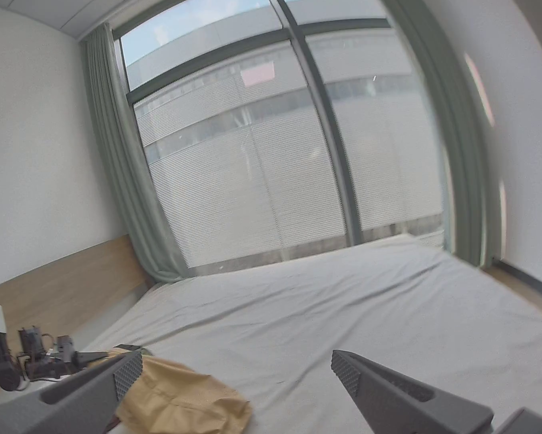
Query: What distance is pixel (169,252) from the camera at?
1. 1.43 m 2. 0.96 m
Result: 1.
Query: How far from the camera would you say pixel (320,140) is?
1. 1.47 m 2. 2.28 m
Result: 1.
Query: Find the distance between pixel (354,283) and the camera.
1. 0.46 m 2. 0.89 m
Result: 2.
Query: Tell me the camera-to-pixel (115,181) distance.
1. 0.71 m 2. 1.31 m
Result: 2.
